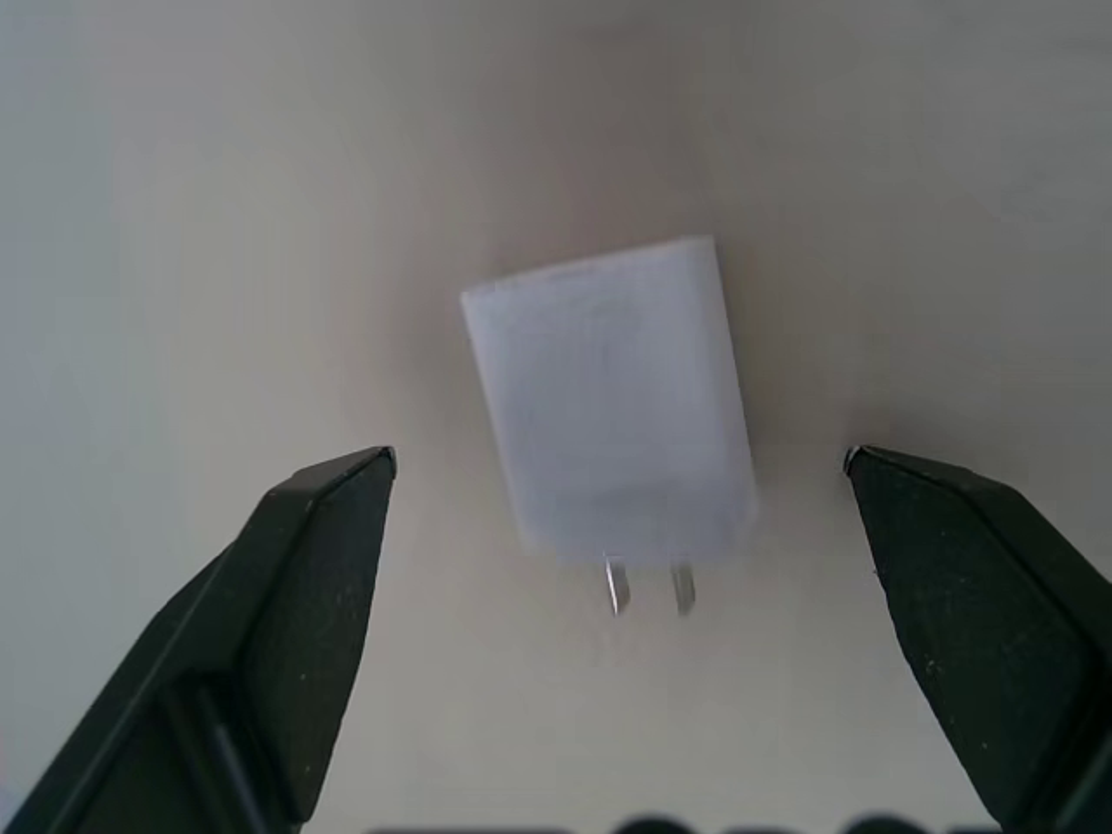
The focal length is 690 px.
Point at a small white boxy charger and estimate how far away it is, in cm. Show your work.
Location: (603, 355)
Edge pixels: (584, 259), (648, 565)
Size in pixels = sqrt((648 - 584)**2 + (565 - 259)**2) = 313 px
Physical size ~ 4.5 cm
Depth = focal length * physical size / size in pixels = 690 * 4.5 / 313 = 9.9 cm
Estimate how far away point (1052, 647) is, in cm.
6.1
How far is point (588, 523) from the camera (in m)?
0.102
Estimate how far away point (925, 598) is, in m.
0.081
